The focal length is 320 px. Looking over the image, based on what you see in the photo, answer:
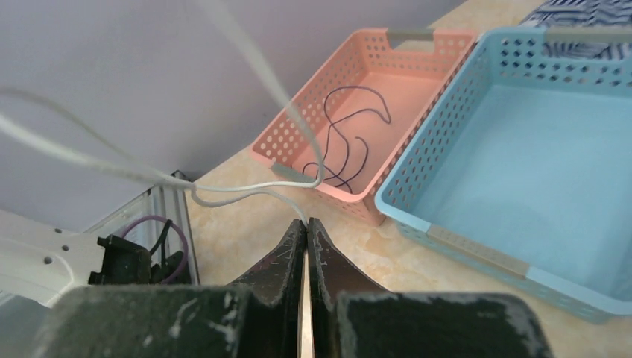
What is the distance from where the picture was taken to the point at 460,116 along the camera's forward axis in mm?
418

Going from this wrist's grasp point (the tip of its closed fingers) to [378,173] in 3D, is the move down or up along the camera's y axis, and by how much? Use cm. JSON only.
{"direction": "up", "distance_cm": 2.9}

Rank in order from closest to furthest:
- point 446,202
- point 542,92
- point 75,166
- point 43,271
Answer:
point 43,271 → point 446,202 → point 542,92 → point 75,166

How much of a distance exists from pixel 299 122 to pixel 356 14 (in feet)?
0.892

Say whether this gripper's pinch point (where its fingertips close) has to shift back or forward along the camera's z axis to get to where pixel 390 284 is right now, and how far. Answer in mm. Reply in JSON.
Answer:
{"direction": "forward", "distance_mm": 207}

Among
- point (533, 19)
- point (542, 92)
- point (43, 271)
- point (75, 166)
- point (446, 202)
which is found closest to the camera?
point (43, 271)

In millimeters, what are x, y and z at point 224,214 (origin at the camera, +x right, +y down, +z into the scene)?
(-151, 55, 533)

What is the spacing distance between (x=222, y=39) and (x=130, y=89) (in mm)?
174

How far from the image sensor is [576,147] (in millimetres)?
360

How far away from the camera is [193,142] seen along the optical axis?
0.635 m

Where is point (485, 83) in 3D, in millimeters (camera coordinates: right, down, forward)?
(234, -136, 443)

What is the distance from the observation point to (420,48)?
1.601 ft

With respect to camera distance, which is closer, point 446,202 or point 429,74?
point 446,202

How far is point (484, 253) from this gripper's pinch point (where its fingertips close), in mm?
180

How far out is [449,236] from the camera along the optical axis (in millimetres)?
276

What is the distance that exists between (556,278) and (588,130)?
236 millimetres

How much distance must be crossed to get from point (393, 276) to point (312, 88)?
311mm

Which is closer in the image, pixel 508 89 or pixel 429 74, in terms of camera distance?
pixel 508 89

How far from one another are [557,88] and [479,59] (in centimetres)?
10.6

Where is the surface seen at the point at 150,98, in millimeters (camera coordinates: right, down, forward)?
(-288, -143, 554)

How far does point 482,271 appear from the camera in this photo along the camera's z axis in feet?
1.033

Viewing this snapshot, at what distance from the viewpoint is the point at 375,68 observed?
0.580 metres

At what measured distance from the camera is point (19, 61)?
0.454 metres

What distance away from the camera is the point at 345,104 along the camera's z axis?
22.26 inches

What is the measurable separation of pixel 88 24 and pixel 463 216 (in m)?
0.570

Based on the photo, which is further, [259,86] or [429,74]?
[259,86]

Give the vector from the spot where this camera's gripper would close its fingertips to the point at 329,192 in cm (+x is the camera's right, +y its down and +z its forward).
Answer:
(1.8, -0.8, 21.0)
